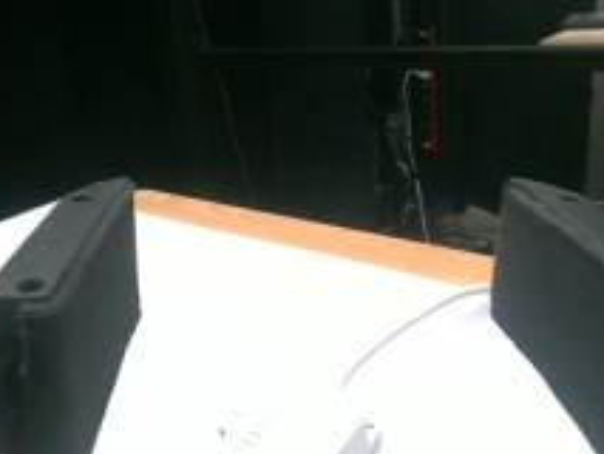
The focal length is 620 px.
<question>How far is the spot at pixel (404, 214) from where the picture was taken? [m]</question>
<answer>2.192 m</answer>
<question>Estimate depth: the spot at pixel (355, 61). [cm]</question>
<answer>118.8 cm</answer>
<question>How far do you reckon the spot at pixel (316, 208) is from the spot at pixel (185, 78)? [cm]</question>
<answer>63.9 cm</answer>
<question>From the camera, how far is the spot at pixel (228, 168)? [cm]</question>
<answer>157.9 cm</answer>
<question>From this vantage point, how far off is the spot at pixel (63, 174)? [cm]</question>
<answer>117.5 cm</answer>
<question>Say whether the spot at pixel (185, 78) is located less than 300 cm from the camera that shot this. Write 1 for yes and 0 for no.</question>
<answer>1</answer>
